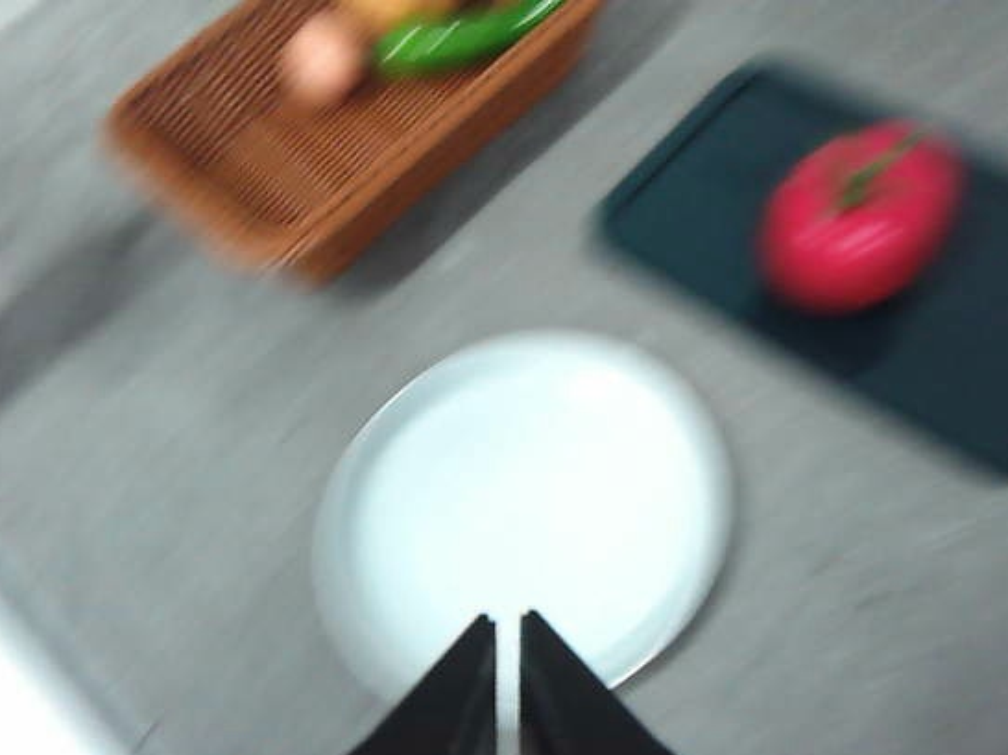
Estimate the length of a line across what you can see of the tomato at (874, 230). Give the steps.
Physical span ≈ 7.6 cm
Opposite edges: (798, 163), (920, 270)
Span in the image = √((920 - 798)² + (270 - 163)²) = 162 px
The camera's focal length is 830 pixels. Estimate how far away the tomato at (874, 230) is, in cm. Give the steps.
Depth = focal length × physical span / span in the image = 830 × 7.6 / 162 = 38.9 cm
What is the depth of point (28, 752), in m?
0.392
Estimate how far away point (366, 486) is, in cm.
42.2
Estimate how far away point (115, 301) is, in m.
0.523
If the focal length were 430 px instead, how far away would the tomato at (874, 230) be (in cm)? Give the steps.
Depth = focal length × physical span / span in the image = 430 × 7.6 / 162 = 20.2 cm
